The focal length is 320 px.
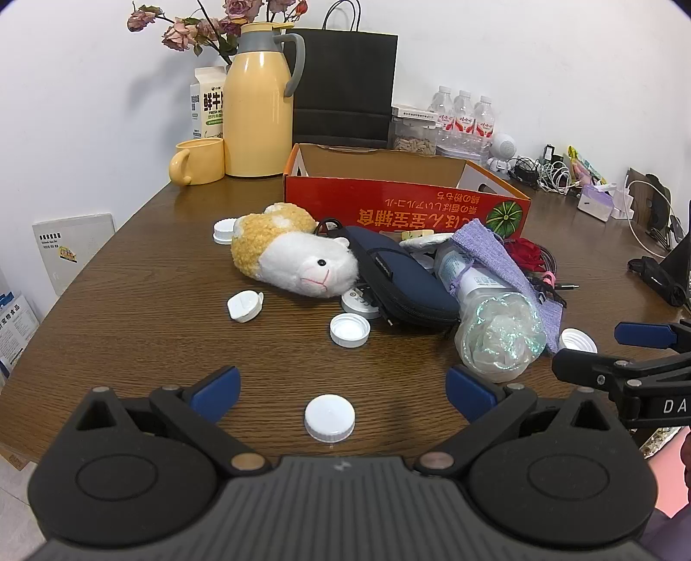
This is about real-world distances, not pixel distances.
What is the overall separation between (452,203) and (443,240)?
4.68 inches

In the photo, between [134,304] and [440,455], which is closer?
[440,455]

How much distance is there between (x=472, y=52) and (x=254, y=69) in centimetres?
61.5

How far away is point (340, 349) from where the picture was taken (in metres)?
0.24

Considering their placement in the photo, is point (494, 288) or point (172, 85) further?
point (172, 85)

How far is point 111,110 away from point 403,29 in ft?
2.76

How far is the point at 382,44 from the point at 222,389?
747mm

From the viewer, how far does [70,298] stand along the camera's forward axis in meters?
0.25

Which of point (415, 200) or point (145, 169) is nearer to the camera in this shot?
point (415, 200)

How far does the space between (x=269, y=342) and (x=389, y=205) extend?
0.23 m

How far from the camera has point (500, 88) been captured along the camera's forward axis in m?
0.73

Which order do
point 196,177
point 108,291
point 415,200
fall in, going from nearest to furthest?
point 108,291 → point 415,200 → point 196,177

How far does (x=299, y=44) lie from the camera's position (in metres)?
0.45

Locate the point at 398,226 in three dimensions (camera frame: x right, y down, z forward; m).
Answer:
(0.068, -0.077, 0.394)

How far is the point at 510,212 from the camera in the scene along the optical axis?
388 mm

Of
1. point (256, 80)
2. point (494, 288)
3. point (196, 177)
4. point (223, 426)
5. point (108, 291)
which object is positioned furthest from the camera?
point (196, 177)

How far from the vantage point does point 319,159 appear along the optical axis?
55.1 centimetres

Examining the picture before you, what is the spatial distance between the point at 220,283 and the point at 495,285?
9.76 inches

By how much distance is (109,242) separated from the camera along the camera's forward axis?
352mm

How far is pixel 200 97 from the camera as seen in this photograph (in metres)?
0.54

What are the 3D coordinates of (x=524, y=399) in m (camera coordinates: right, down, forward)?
(0.055, 0.034, 0.084)

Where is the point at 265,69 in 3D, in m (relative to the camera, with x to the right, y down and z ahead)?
(-0.142, -0.397, 0.474)

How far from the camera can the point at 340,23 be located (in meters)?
0.61
